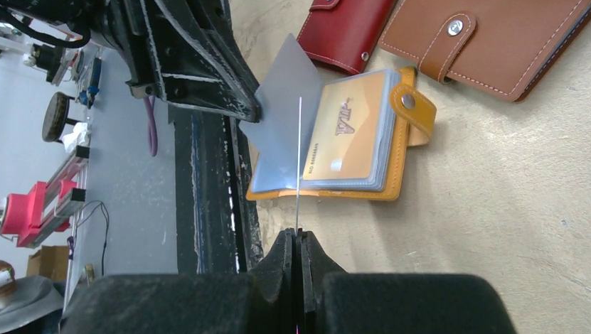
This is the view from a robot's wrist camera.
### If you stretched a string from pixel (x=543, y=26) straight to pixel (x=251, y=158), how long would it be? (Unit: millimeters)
261 mm

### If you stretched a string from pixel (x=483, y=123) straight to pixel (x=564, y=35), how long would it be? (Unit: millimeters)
57 mm

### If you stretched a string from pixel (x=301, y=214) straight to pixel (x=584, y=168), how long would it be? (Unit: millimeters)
189 mm

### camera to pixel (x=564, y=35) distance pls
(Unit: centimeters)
15.1 cm

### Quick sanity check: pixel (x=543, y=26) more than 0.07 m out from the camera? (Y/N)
Y

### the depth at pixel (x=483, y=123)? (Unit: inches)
7.4 in

